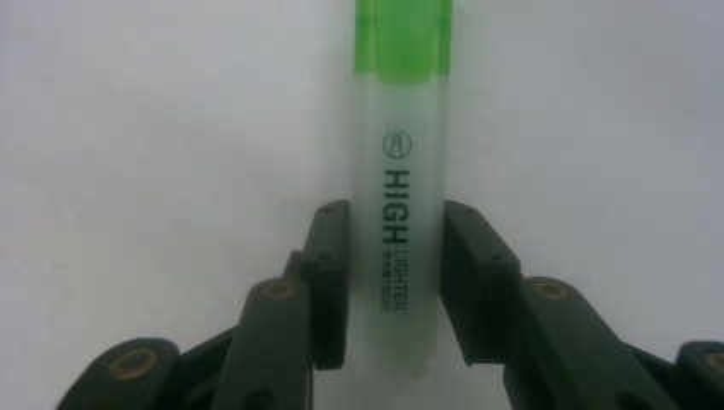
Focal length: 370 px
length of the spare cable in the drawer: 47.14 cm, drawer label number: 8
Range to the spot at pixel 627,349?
5.4 centimetres.
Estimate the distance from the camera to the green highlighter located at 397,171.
8.5 centimetres.
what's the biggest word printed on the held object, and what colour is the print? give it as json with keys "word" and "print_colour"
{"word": "HIGH", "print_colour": "dark green"}
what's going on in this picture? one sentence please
a dark two-fingered gripper is holding a highlighter with a green cap and a pale, frosted body against a plain whitish background.
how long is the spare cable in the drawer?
the spare cable in the drawer is 47.14 cm long.
